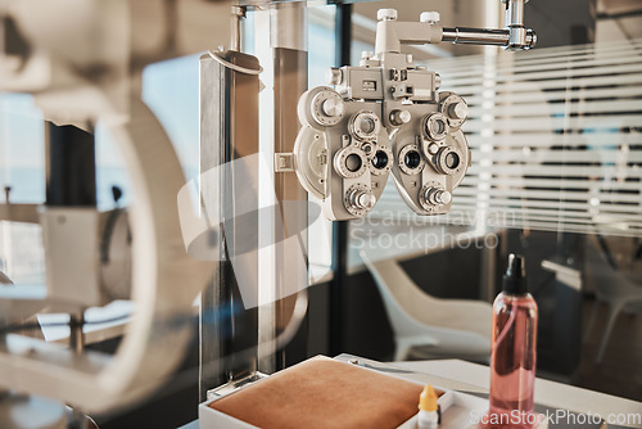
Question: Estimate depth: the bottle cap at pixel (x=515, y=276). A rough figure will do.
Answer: 1.0 metres

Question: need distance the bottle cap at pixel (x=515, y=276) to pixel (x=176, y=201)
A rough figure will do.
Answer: 0.6 metres

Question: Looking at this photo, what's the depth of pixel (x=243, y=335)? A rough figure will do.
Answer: 1.2 metres

